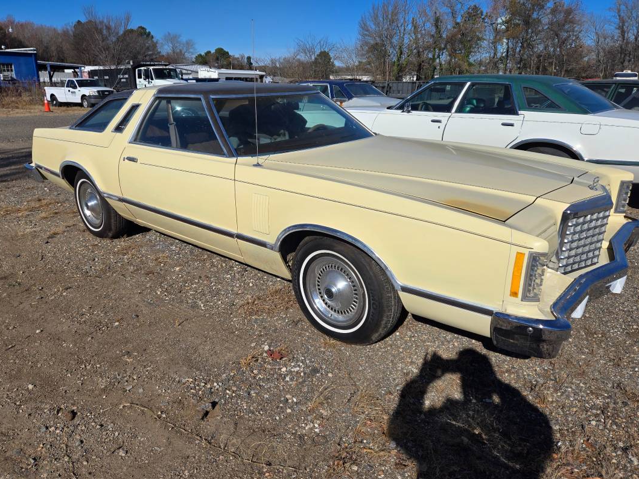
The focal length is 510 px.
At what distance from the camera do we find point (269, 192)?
3.30m

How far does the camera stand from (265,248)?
3427 millimetres

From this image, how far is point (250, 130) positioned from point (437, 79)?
4.33 meters

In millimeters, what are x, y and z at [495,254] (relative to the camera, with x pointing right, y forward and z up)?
(841, 2429, -74)

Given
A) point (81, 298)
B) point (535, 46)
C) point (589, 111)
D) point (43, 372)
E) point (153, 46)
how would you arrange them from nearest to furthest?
point (43, 372) → point (81, 298) → point (589, 111) → point (535, 46) → point (153, 46)

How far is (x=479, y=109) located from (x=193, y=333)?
16.9 ft

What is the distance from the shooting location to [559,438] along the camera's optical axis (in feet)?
8.19

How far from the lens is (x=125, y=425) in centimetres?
257

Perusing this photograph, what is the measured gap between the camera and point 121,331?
3.49 m

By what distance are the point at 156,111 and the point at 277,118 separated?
45.5 inches

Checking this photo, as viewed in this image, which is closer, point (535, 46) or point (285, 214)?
point (285, 214)

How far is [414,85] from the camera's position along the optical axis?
2295 cm

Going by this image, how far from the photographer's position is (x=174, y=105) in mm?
4240

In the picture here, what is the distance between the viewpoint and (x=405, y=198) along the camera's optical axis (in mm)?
2760

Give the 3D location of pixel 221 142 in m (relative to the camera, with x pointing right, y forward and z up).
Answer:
(-0.72, 3.72, 0.71)

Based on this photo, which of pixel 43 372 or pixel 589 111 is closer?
pixel 43 372

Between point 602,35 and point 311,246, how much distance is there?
29.8 m

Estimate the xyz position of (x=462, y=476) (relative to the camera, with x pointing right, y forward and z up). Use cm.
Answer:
(64, 226, -106)

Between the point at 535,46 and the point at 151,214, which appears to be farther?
the point at 535,46

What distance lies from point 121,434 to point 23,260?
2967 millimetres

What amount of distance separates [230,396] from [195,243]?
5.41ft

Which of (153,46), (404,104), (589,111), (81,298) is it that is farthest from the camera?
(153,46)

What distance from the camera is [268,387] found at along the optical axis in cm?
289
